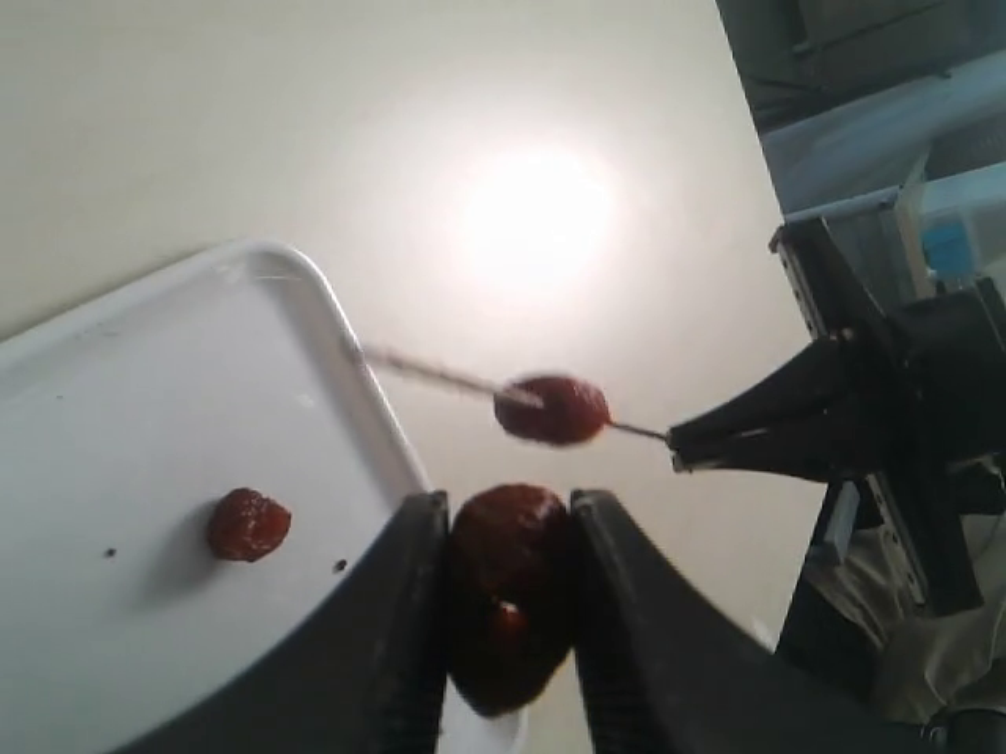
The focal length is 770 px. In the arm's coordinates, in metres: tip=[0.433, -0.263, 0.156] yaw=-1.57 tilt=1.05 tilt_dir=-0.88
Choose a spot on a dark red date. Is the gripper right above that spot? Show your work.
Dark red date: pixel (506, 591)
Where the gripper would land: (23, 535)
Offset right in the picture ≈ -0.017 m, ignoring height (the point only appears right of the landing spot because of the viewpoint)
Offset up in the picture ≈ -0.005 m
Picture right, in the arm's axes = (cos(yaw), sin(yaw)) = (cos(-1.57), sin(-1.57)) = (0.001, -1.000)
Picture up, in the arm's axes = (-sin(yaw), cos(yaw)) = (1.000, 0.001)
Move = offset right × picture right + offset up × picture up = -0.017 × (0.001, -1.000) + (-0.005) × (1.000, 0.001) = (-0.005, 0.017) m
Target = tip + move = (0.433, -0.263) + (-0.005, 0.017) = (0.428, -0.246) m
Length of the move = √((-0.005)² + 0.017²) = 0.018 m
Lined up (within 0.02 m)? 0.018 < 0.02, so yes
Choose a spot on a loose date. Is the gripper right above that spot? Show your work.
Loose date: pixel (250, 525)
Where the gripper would land: (23, 535)
Offset right in the picture ≈ 0.060 m
Offset up in the picture ≈ 0.003 m
Picture right, in the arm's axes = (cos(yaw), sin(yaw)) = (cos(-1.57), sin(-1.57)) = (0.001, -1.000)
Picture up, in the arm's axes = (-sin(yaw), cos(yaw)) = (1.000, 0.001)
Move = offset right × picture right + offset up × picture up = 0.060 × (0.001, -1.000) + 0.003 × (1.000, 0.001) = (0.003, -0.060) m
Target = tip + move = (0.433, -0.263) + (0.003, -0.060) = (0.436, -0.323) m
Length of the move = √(0.003² + (-0.060)²) = 0.060 m
Lined up (within 0.02 m)? 0.060 ≥ 0.02, so no
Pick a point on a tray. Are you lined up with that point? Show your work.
Tray: pixel (157, 407)
Where the gripper would land: (23, 535)
Offset right in the picture ≈ 0.035 m
Offset up in the picture ≈ 0.040 m
Picture right, in the arm's axes = (cos(yaw), sin(yaw)) = (cos(-1.57), sin(-1.57)) = (0.001, -1.000)
Picture up, in the arm's axes = (-sin(yaw), cos(yaw)) = (1.000, 0.001)
Move = offset right × picture right + offset up × picture up = 0.035 × (0.001, -1.000) + 0.040 × (1.000, 0.001) = (0.040, -0.035) m
Target = tip + move = (0.433, -0.263) + (0.040, -0.035) = (0.473, -0.298) m
Length of the move = √(0.040² + (-0.035)²) = 0.053 m
Lined up (within 0.02 m)? 0.053 ≥ 0.02, so no
